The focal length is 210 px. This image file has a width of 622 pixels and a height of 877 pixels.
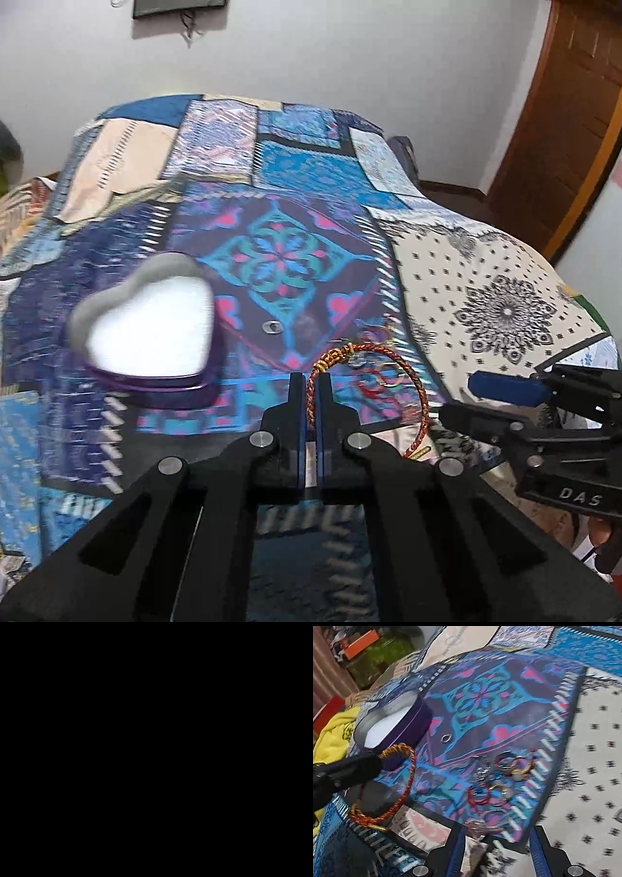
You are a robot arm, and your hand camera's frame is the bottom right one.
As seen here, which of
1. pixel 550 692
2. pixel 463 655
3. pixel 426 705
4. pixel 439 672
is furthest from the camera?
pixel 463 655

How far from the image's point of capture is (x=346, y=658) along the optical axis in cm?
135.5

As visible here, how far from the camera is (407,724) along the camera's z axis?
0.687 ft

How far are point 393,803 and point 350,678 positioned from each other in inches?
73.21

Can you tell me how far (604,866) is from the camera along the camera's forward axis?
0.091 metres

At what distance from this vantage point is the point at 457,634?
0.556 m

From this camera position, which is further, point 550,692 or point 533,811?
point 550,692

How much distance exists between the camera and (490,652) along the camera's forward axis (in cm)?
30.6

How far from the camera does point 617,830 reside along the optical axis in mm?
106

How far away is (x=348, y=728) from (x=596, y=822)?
58.1cm

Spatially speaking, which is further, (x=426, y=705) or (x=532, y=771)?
(x=426, y=705)

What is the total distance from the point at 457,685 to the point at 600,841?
0.236 meters

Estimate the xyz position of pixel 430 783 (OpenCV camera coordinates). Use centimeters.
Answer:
(-3.3, 2.8, 18.1)

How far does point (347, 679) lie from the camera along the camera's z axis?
155.2 centimetres

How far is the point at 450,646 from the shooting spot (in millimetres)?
541

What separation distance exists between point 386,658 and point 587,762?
166.3cm

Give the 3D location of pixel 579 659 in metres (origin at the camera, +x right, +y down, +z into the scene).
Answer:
(0.214, -0.194, 0.344)

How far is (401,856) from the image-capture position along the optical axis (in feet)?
0.451

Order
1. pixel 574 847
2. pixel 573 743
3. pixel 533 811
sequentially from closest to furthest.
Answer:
pixel 574 847 → pixel 533 811 → pixel 573 743

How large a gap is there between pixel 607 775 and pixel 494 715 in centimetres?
12.0

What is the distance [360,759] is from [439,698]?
0.158m

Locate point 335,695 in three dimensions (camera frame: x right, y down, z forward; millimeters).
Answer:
(-1187, -540, 1535)

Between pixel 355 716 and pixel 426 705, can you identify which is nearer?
pixel 426 705
